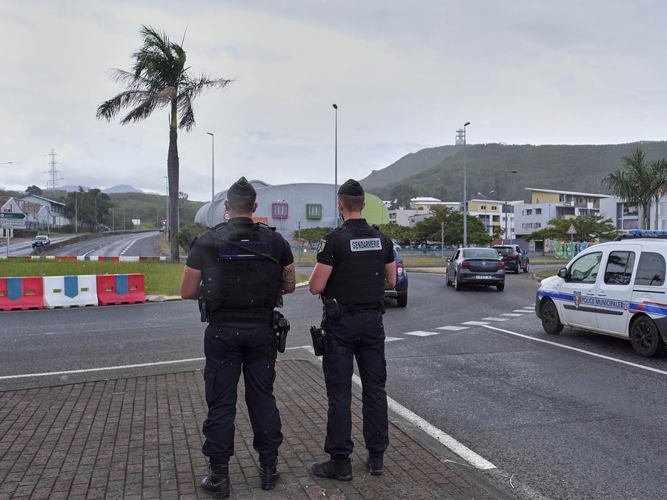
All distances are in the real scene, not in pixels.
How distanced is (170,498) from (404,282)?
501 inches

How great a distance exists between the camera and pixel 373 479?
13.5 feet

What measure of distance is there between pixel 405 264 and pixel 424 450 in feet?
143

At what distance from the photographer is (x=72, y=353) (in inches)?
379

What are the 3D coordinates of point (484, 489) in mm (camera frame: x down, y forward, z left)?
(1573, 3961, -991)

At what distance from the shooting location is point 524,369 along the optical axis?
26.4 feet

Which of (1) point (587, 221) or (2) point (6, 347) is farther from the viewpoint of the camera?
(1) point (587, 221)

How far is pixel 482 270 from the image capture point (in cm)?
2135

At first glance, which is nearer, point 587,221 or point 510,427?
point 510,427

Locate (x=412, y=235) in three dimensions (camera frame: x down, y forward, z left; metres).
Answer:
(-1.75, 71.61, -9.33)

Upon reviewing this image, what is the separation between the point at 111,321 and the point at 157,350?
438cm

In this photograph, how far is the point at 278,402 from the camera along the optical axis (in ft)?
20.1

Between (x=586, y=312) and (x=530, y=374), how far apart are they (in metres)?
2.99

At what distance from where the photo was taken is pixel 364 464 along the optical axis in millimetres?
4413

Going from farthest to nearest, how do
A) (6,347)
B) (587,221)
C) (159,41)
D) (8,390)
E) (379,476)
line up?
(587,221) > (159,41) > (6,347) > (8,390) > (379,476)

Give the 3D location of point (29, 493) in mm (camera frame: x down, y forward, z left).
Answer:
(1528, 3959, 1901)

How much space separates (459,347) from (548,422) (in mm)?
4287

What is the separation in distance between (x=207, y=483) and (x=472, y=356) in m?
5.88

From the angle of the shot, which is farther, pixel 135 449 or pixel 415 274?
pixel 415 274

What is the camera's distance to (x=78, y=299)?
56.6 ft

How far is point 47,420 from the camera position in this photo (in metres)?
5.65

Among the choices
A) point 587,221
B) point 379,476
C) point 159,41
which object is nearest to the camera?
point 379,476

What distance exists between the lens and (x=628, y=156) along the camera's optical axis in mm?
32478
